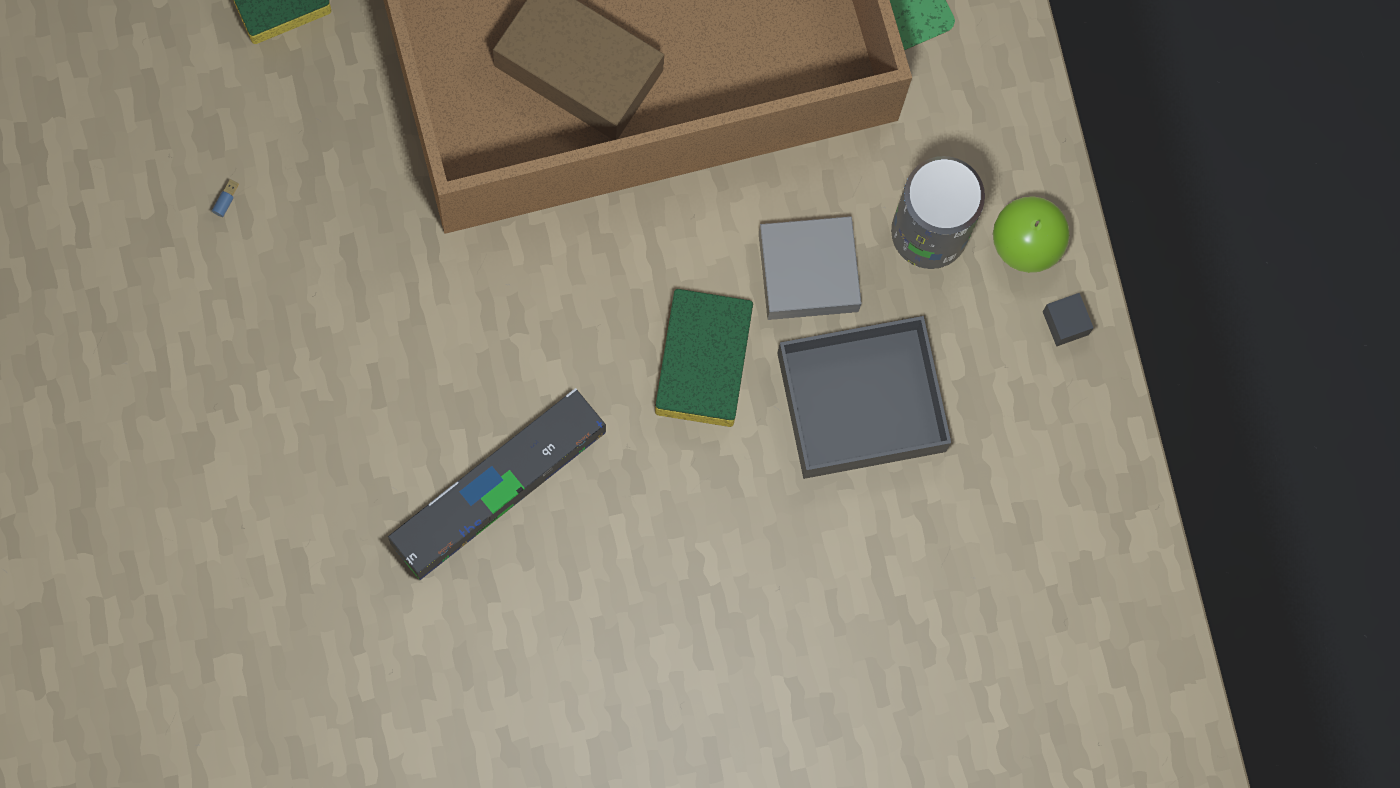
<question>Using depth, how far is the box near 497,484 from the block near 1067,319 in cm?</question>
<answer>around 50 cm</answer>
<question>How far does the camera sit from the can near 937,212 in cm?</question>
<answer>around 263 cm</answer>
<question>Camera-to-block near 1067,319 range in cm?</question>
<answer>around 271 cm</answer>
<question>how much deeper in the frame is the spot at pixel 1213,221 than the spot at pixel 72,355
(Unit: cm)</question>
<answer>around 74 cm</answer>
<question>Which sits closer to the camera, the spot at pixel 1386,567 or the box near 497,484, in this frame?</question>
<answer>the box near 497,484</answer>
